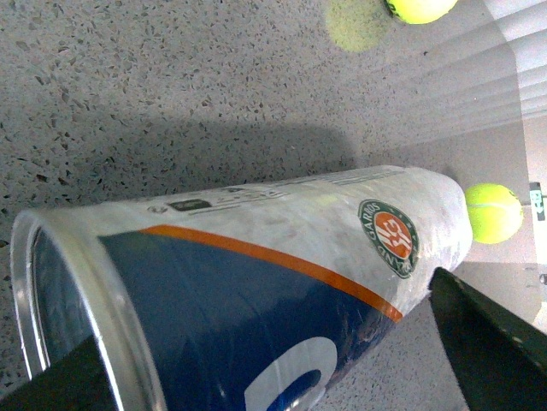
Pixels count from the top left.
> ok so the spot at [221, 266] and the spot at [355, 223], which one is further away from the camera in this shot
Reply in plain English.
Of the spot at [221, 266] and the spot at [355, 223], the one sitting further away is the spot at [355, 223].
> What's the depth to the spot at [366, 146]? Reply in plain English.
The z-distance from the camera to the spot at [366, 146] is 10.1 inches.
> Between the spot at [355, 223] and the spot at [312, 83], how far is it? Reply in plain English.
The estimated distance from the spot at [355, 223] to the spot at [312, 83] is 4.9 inches.
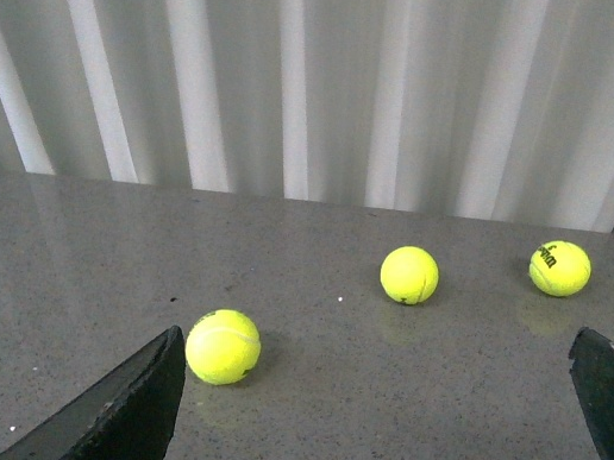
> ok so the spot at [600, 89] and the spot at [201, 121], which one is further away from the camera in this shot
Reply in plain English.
Of the spot at [600, 89] and the spot at [201, 121], the one sitting further away is the spot at [201, 121].
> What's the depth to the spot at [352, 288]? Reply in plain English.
The z-distance from the camera to the spot at [352, 288] is 22.8 inches.
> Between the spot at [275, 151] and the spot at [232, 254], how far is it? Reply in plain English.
The estimated distance from the spot at [275, 151] to the spot at [232, 254] is 7.9 inches.
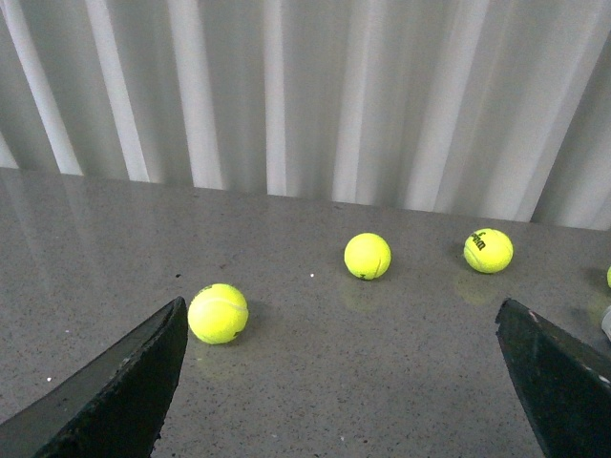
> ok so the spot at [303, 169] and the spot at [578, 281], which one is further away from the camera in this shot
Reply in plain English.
Of the spot at [303, 169] and the spot at [578, 281], the one sitting further away is the spot at [303, 169].
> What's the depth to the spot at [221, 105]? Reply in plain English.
The z-distance from the camera to the spot at [221, 105] is 27.5 inches.
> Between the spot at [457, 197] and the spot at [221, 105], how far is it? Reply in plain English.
The estimated distance from the spot at [457, 197] to the spot at [221, 105] is 18.9 inches.
